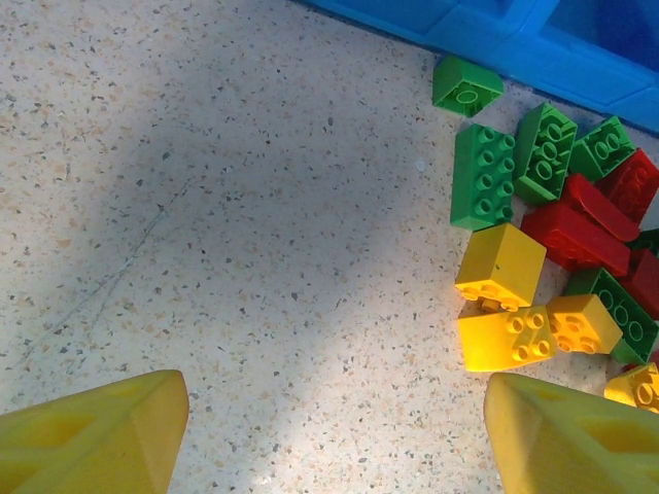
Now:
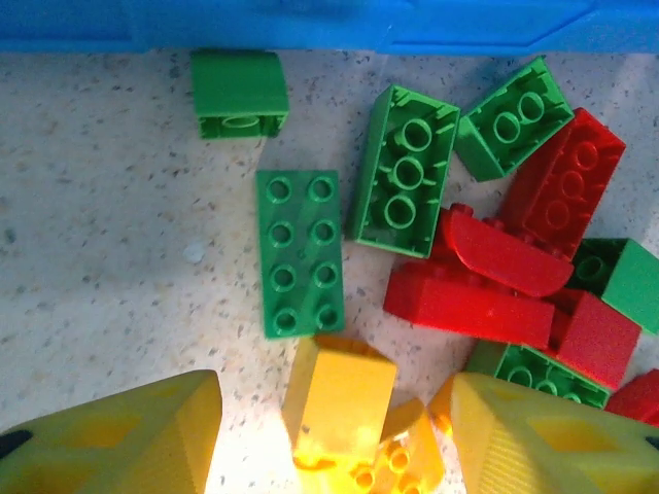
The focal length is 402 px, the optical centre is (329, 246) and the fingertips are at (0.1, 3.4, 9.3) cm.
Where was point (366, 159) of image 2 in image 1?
[521, 141]
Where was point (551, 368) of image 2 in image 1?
[625, 297]
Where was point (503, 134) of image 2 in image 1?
[600, 153]
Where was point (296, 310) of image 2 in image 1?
[490, 202]
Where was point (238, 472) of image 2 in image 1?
[424, 314]
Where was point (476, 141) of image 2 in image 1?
[585, 148]
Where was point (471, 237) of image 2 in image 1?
[586, 190]
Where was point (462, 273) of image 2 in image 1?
[579, 212]
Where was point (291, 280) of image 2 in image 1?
[489, 184]
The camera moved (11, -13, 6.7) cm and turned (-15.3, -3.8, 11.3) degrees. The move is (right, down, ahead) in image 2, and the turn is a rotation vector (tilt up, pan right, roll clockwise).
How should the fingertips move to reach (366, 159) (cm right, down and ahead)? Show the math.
Match in image 1: (521, 141)
Lens distortion: small
With the camera's turn undone = (521, 141) rotated by (15.3, 3.8, -11.3) degrees = (543, -39)
Parallax in y = -39 − 159 = -198 px
Pixels from centre = -39 − 246 = -285 px
Depth = (focal length × move down − pixels from centre × move ahead) ÷ parallax = (402 × (-13) − (-285) × 6.7) ÷ (-198) = (-5226 − (-1909.5)) ÷ (-198) = -3316.5 ÷ (-198) = 16.8 cm
Right of the camera = (x − centre x) × depth ÷ focal length = (366 − 329) × 16.8 ÷ 402 = 1.5 cm
Down from the camera = (y − centre y) × depth ÷ focal length = (159 − 246) × 16.8 ÷ 402 = -3.6 cm
Offset = (right, down, depth) − fingertips = (1.5, -3.6, 16.8) − (0.1, 3.4, 9.3) = (1.4, -7.0, 7.5) cm
Would the fingertips close on that exact spot? no
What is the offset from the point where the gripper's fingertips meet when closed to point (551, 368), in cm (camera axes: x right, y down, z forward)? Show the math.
Match in image 1: (625, 297)
Lens distortion: small
With the camera's turn undone = (625, 297) rotated by (15.3, 3.8, -11.3) degrees = (669, 123)
Parallax in y = 123 − 368 = -245 px
Pixels from centre = 123 − 246 = -123 px
Depth = (focal length × move down − pixels from centre × move ahead) ÷ parallax = (402 × (-13) − (-123) × 6.7) ÷ (-245) = (-5226 − (-824.1)) ÷ (-245) = -4401.9 ÷ (-245) = 18.0 cm
Right of the camera ≈ 10.1 cm
Down from the camera ≈ 5.6 cm
Offset = (right, down, depth) − fingertips = (10.1, 5.6, 18.0) − (0.1, 3.4, 9.3) = (10.0, 2.2, 8.7) cm
Would the fingertips close on that exact spot? no
